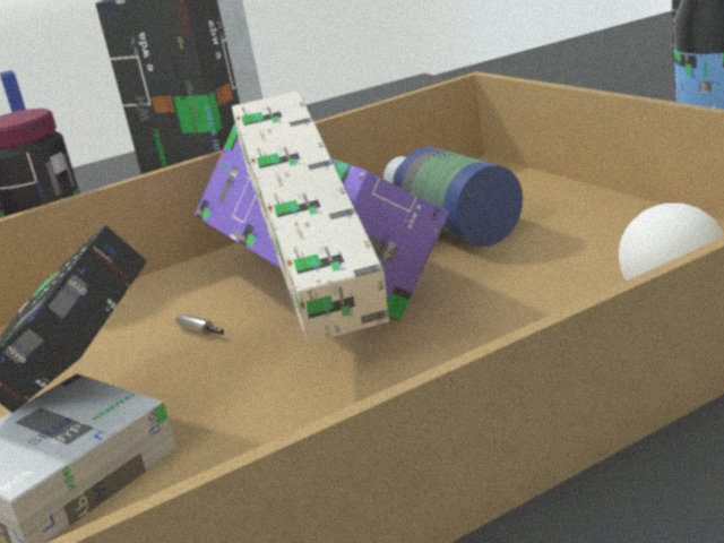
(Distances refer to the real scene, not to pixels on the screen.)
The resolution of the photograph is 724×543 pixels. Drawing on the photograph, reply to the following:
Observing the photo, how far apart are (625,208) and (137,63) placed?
1.249 feet

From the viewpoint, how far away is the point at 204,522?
32.4 cm

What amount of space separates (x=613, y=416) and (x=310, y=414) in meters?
0.154

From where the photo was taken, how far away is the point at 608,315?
0.397 meters

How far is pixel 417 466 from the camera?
0.366 m

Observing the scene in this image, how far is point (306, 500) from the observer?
34.4 centimetres

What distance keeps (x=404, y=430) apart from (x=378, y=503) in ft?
0.099

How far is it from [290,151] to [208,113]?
17.7 cm

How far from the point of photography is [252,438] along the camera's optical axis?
1.565 feet

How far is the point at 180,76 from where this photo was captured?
721mm

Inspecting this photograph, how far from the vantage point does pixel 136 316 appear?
0.642 meters

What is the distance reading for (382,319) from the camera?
503mm

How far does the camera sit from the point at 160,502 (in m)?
0.314

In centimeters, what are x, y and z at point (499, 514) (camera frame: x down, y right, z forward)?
(10.0, 5.7, 39.6)

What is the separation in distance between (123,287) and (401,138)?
0.362 m

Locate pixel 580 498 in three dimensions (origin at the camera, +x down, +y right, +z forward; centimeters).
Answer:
(9.4, 9.1, 39.8)

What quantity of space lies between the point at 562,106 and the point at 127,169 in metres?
0.495

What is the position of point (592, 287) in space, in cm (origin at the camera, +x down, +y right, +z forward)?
(1.0, 13.6, 56.7)
